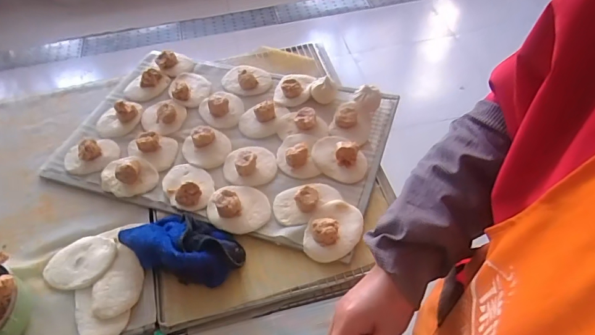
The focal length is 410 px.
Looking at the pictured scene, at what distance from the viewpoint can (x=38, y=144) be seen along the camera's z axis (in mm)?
832

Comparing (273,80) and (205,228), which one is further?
(273,80)

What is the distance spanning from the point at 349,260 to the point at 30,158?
26.04 inches

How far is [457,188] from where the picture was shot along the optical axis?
410 millimetres

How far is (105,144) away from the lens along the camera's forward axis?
2.636ft

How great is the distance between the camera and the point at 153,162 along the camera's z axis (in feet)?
2.503

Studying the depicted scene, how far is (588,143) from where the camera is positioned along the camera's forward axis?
0.818 feet

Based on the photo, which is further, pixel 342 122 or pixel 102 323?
pixel 342 122

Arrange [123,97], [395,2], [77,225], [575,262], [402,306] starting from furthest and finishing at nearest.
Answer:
[395,2], [123,97], [77,225], [402,306], [575,262]

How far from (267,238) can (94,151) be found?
38.4 cm

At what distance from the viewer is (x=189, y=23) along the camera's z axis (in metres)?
2.545

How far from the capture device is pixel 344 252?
0.627 m

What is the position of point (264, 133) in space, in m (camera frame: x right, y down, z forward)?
(-0.066, -0.068, 0.813)

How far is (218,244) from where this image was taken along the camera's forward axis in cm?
61.1

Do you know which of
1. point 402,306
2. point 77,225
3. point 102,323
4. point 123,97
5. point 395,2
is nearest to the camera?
point 402,306

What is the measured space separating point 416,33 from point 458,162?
2.198 meters

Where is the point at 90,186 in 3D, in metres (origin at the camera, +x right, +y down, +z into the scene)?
(-0.376, 0.035, 0.741)

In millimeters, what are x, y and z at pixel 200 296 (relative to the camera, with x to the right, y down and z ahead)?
(-146, 193, 612)

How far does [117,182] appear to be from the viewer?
73.5cm

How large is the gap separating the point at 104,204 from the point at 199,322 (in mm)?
291

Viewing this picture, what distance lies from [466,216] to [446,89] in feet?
6.892

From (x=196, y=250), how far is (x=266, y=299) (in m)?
0.127

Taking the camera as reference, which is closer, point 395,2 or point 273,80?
point 273,80
